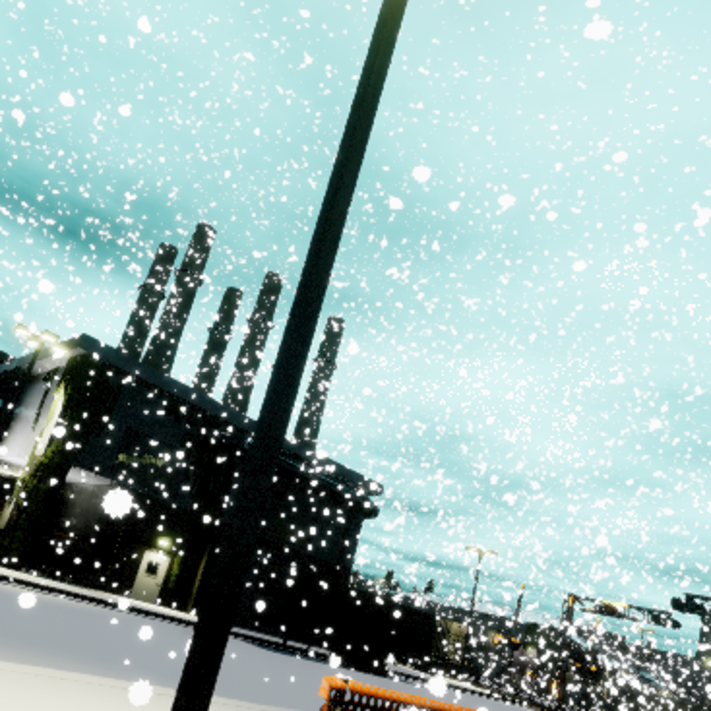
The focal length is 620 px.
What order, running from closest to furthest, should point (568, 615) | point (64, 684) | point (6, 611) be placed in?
point (64, 684)
point (6, 611)
point (568, 615)

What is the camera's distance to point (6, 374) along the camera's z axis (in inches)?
1374

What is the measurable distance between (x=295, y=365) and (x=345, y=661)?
30.0 m

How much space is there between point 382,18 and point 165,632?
19852 millimetres

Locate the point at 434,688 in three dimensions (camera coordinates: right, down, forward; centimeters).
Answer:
(57, 250, 459)

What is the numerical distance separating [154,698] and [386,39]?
27.0 ft

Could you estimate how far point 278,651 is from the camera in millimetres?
26353

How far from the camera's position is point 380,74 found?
20.0 ft

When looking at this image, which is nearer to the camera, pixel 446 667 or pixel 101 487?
pixel 101 487

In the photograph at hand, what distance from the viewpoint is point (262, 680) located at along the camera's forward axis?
15.0m

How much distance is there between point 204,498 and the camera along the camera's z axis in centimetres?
3199

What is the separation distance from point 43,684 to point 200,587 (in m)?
25.9

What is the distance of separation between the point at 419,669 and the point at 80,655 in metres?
37.2

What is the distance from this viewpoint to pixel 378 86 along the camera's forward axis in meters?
6.04

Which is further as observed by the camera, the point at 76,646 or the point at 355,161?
the point at 76,646

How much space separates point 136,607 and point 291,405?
22901mm

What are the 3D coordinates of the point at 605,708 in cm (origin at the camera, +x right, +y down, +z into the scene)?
(2947, 4248, 7588)

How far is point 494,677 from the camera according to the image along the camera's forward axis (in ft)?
139

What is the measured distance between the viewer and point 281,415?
4.67m

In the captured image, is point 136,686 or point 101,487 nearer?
point 136,686

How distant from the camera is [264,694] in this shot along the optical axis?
12.9 m

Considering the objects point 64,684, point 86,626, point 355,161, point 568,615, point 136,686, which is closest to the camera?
point 136,686

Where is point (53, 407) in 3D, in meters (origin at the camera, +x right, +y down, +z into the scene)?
(-13.87, 2.43, 26.79)
